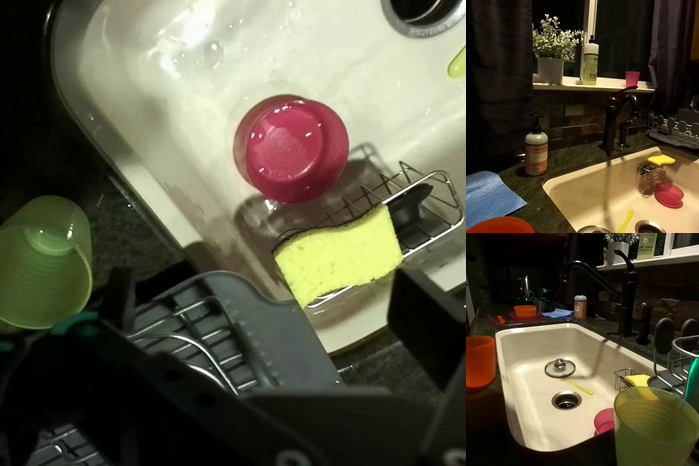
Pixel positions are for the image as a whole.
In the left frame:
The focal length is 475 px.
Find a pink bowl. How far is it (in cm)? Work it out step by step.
Pixel: (290, 149)
Edge pixels: (235, 133), (345, 165)
Size in the image = √((345 − 235)² + (165 − 133)²) = 115 px
Actual size ≈ 13.3 cm
Depth = focal length × actual size / size in the image = 475 × 13.3 / 115 = 54.9 cm
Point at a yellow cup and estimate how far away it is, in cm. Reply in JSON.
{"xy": [38, 271], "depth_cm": 31.2}
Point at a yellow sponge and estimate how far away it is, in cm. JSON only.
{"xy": [338, 255], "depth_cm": 46.1}
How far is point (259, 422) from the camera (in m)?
0.08
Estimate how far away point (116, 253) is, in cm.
39.2
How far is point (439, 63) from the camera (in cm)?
55.9
